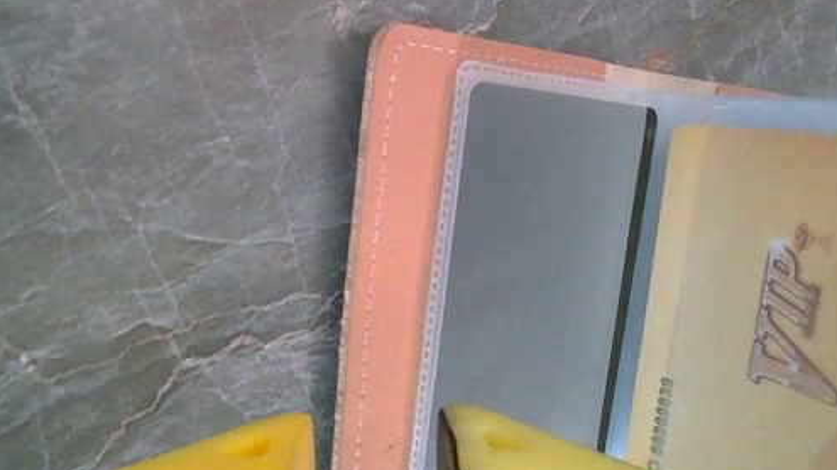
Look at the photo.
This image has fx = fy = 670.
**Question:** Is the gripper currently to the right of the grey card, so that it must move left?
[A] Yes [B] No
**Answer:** B

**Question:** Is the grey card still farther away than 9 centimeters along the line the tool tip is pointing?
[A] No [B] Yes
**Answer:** A

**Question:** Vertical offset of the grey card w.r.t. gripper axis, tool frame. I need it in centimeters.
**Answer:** Up: 1.8 centimeters

